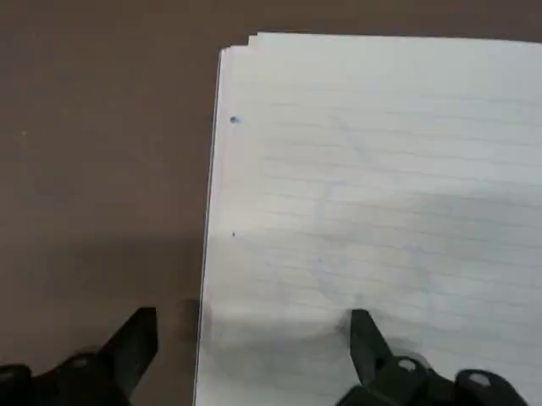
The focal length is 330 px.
Relative to the claw's center line in the wrist camera, how far up or down is the notebook located at (375, 183) (m)? Digits only. Count up as positive.
0.062

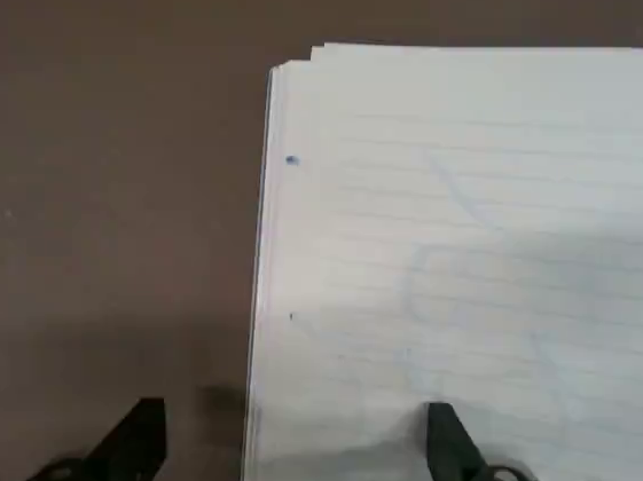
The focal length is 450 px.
Relative to the claw's center line in the wrist camera, how far up or down is the notebook located at (473, 225) (m)? Digits only. Count up as positive.
0.064

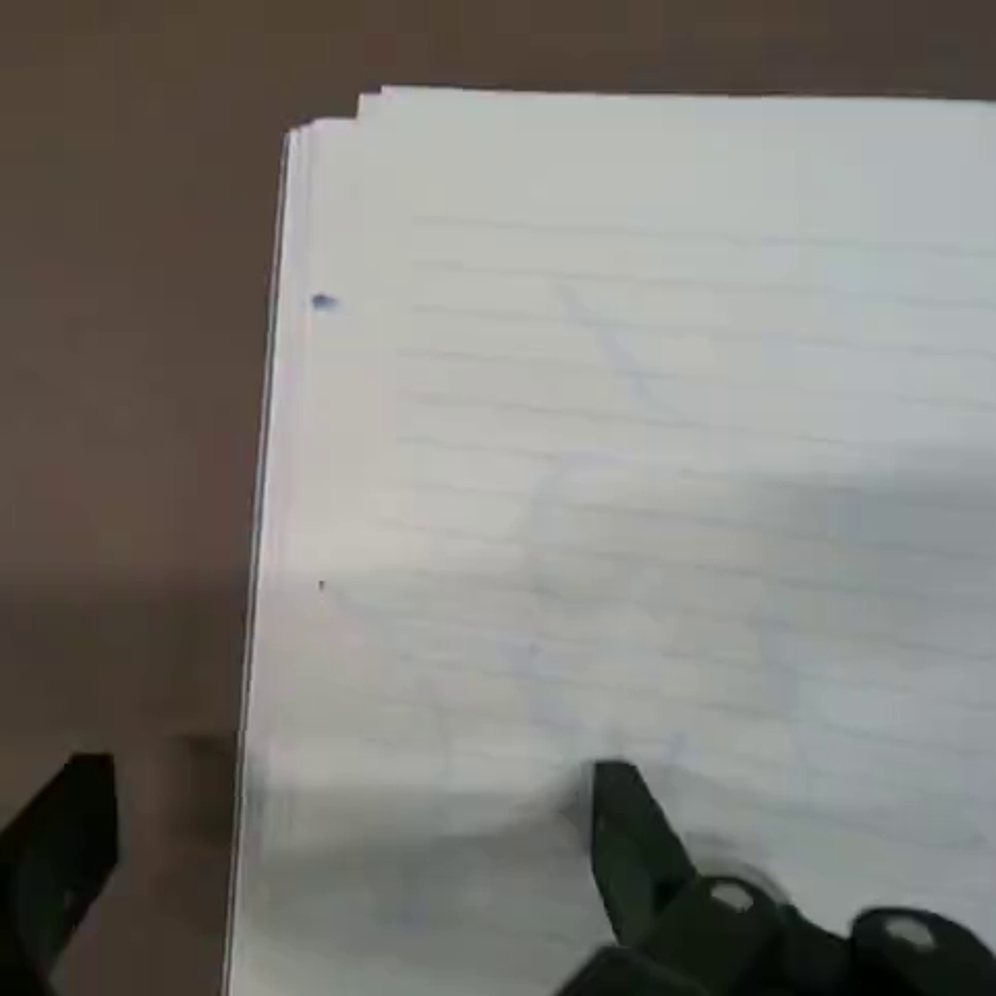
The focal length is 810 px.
Relative to the claw's center line in the wrist camera, how far up or down is the notebook located at (660, 420) (m)? Digits only. Positive means up.
0.068

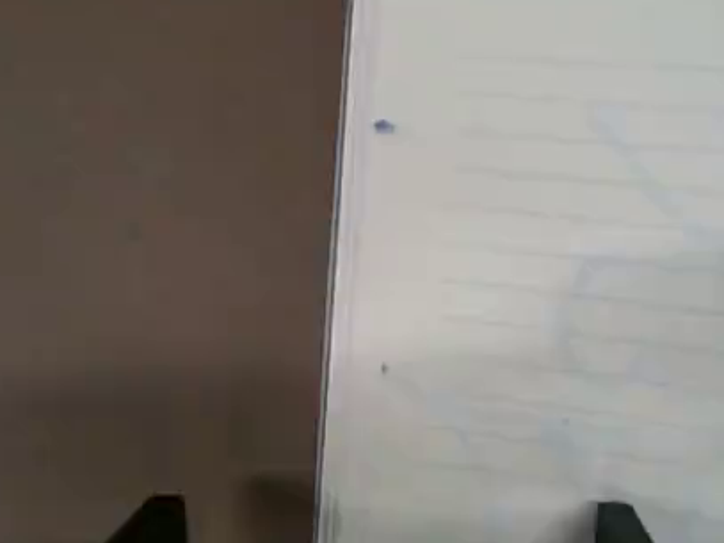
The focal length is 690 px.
Relative to the claw's center line in the wrist camera, how far up or down is the notebook located at (666, 250) (m)? Digits only. Count up as positive.
0.059

